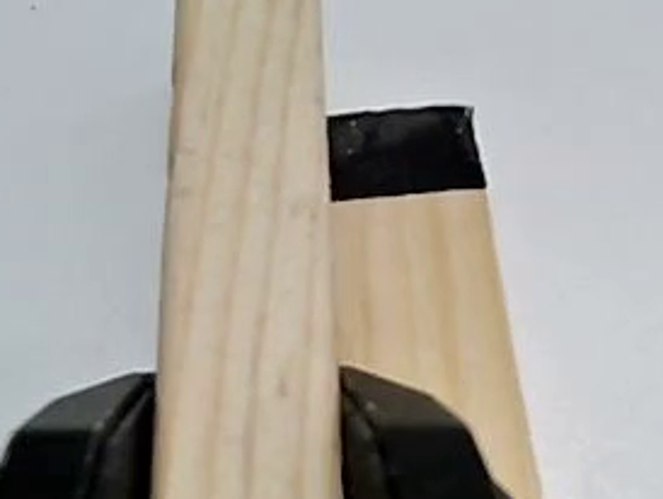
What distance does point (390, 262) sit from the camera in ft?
0.39

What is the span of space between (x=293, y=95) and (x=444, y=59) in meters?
0.05

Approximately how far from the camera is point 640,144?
0.14 m

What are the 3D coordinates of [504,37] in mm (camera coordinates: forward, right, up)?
(149, 32, 39)

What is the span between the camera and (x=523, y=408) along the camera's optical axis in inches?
4.20

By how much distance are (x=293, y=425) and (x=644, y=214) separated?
0.08 meters

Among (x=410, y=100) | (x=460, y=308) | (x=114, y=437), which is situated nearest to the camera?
(x=114, y=437)

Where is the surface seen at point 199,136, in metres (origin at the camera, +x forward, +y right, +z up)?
(0.099, -0.018, 0.015)

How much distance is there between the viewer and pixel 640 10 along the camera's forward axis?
0.15m

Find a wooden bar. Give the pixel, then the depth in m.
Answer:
(248, 204), 0.094 m

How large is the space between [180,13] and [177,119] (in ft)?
0.06

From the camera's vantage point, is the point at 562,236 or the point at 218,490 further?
the point at 562,236

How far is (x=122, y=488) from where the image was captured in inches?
2.86

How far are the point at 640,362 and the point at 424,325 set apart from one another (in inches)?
1.31

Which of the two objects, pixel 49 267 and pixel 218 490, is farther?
pixel 49 267

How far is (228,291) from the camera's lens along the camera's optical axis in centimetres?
8.7

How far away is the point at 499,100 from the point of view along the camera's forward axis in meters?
0.14

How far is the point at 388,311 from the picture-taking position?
113 mm
